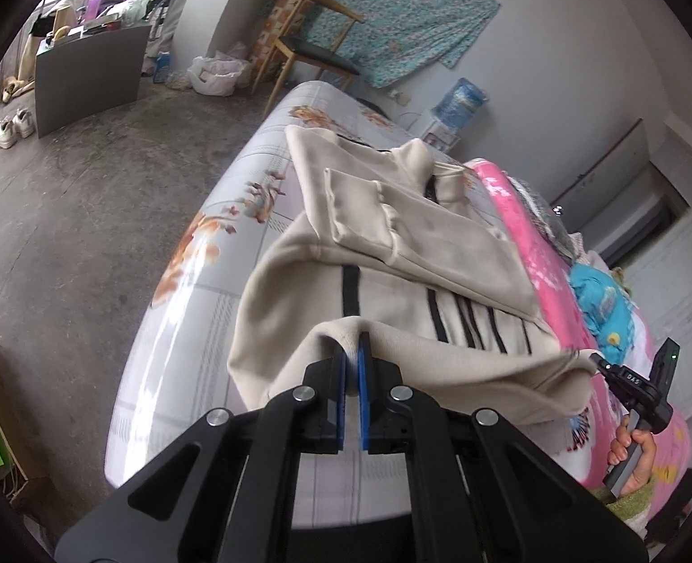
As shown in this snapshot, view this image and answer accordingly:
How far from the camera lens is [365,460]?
0.178 meters

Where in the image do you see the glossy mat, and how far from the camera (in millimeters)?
(179, 346), 156 millimeters

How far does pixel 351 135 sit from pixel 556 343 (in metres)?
0.535

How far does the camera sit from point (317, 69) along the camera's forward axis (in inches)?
55.31

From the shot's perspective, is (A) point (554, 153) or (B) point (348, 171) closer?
(B) point (348, 171)

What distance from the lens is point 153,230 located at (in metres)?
0.647

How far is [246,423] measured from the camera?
0.070m

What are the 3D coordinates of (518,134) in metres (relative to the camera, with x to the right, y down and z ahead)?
(1.469, -1.247, 1.764)

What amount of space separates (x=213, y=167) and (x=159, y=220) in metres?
0.323

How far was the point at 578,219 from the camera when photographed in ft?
7.459

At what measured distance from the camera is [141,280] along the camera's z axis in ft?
1.871

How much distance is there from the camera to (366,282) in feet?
0.828

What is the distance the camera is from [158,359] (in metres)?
0.146

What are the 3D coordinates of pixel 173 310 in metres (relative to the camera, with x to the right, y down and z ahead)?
(-0.123, 0.021, 0.169)

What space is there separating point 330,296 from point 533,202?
3.036 feet

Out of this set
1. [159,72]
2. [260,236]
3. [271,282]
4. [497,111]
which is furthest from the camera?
[497,111]

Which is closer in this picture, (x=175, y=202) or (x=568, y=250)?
(x=175, y=202)

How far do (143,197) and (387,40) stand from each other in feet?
5.906
